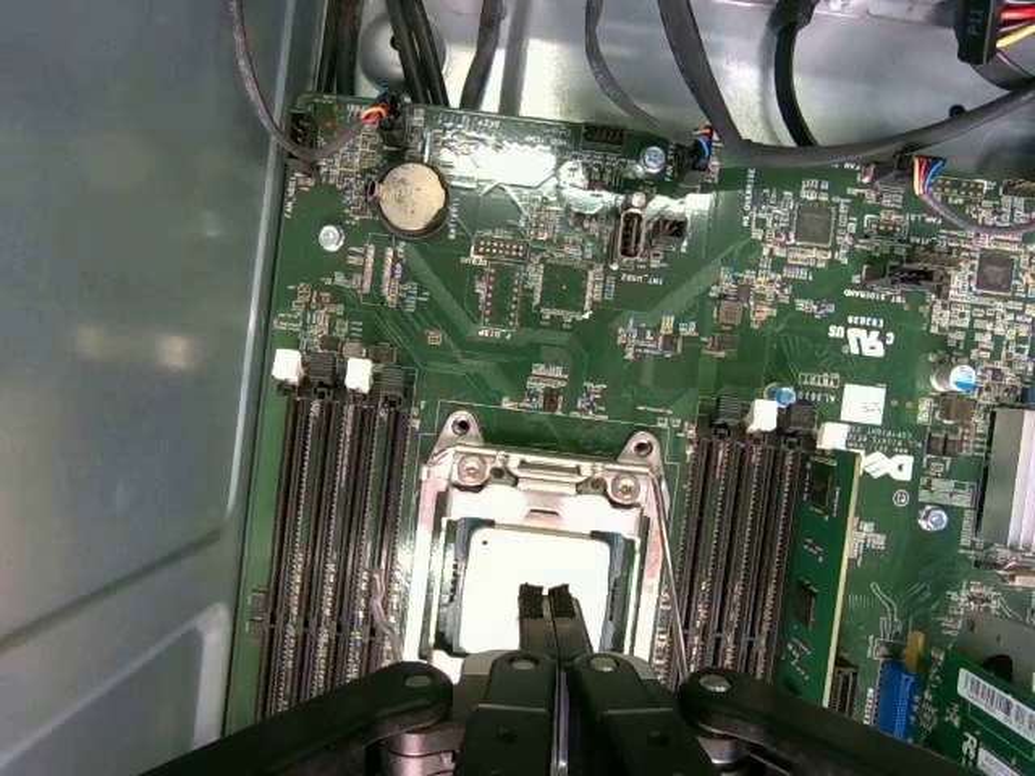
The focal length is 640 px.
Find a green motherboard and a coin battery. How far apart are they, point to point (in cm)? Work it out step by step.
Green motherboard: at (550, 291), depth: about 20.0 cm
Coin battery: at (413, 198), depth: about 19.2 cm
Gap across the image: about 5.0 cm
Depth gap = 20.0 - 19.2 = 0.8 cm
Straight-line distance = sqrt(gap across the image^2 + depth gap^2) = sqrt(5.0^2 + 0.8^2) = 5.1 cm
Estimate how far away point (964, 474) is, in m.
0.201
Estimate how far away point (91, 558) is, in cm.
12.9
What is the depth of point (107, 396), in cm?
12.8
